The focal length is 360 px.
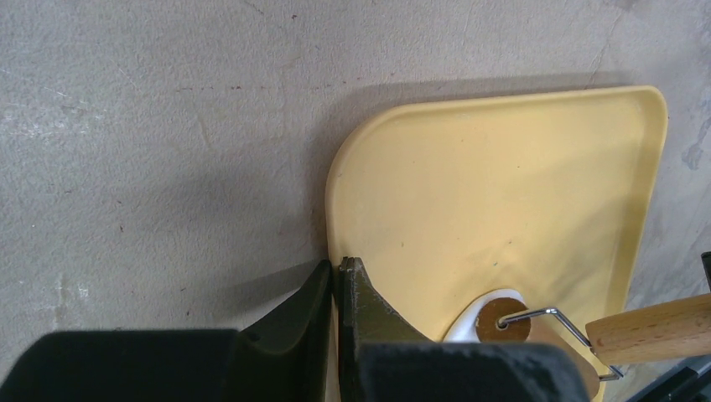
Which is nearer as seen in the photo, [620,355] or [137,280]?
[137,280]

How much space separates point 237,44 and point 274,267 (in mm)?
81

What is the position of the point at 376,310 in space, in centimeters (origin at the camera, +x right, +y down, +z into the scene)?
(0.4, 2.8, 9.3)

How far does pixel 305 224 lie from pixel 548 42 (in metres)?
0.15

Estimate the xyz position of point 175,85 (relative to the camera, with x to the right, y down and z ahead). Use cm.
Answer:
(-5.7, -3.6, 11.0)

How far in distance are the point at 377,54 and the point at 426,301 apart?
0.12 meters

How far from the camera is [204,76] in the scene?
113 millimetres

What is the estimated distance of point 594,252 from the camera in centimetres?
24.5

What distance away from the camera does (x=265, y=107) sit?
0.405 feet

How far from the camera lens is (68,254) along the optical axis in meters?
0.11

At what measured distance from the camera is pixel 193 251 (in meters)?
0.13

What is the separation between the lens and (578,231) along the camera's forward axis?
0.23 metres

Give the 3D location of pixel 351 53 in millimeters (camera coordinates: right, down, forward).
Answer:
(-3, -55, 132)

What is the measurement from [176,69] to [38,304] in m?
0.08

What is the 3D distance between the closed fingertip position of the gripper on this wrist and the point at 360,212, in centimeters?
2.2

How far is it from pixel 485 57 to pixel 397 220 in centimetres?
8.2

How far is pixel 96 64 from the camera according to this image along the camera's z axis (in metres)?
0.10

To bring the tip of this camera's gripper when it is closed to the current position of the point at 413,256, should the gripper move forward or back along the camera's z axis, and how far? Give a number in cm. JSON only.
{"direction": "forward", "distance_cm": 2.1}

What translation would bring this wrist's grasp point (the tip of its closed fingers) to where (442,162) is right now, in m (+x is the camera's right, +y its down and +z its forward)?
(0.044, -0.043, 0.013)

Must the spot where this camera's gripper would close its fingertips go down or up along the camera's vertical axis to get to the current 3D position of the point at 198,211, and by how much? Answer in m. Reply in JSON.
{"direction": "up", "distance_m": 0.022}

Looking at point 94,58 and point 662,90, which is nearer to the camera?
point 94,58

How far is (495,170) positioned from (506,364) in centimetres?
15.8

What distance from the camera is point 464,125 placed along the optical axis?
16.1 cm

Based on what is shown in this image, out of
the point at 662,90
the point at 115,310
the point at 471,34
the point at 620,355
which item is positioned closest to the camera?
the point at 115,310

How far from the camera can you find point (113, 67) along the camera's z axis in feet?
0.33

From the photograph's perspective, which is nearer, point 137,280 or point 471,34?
point 137,280

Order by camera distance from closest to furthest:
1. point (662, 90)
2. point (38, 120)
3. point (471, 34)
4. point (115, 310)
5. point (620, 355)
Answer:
point (38, 120) < point (115, 310) < point (471, 34) < point (620, 355) < point (662, 90)
